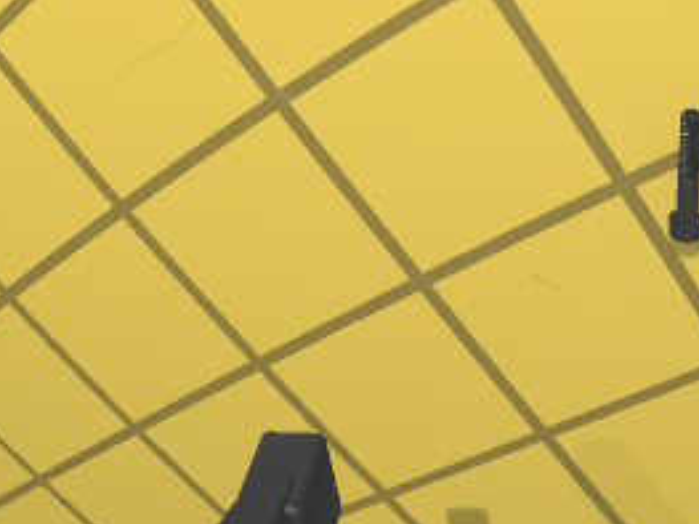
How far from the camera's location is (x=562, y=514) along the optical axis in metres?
0.273

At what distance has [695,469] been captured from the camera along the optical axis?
9.88 inches

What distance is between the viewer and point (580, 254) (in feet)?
0.733

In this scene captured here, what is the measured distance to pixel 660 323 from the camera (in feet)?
0.748

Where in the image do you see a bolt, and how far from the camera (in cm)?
(689, 179), 19.9 cm

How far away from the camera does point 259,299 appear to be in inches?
10.11

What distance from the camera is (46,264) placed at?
27.1cm
